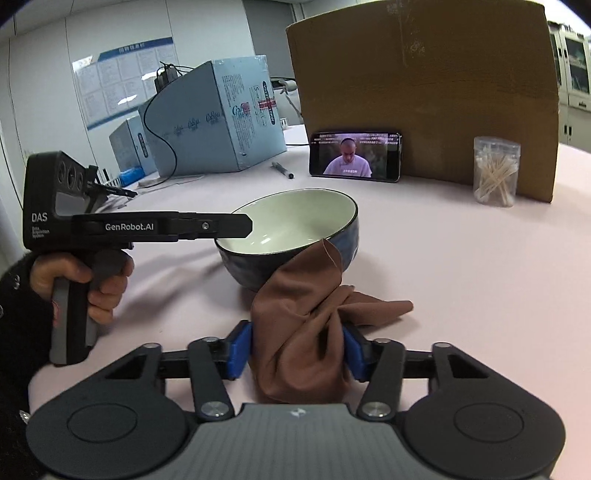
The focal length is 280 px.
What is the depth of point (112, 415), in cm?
4.4
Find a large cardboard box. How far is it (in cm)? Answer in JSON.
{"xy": [440, 72], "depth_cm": 26.3}
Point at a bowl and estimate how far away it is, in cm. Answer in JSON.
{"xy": [290, 220], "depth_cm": 26.7}
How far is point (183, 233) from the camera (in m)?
0.178
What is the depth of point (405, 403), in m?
0.119
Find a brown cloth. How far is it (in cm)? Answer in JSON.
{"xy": [298, 310], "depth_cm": 13.6}
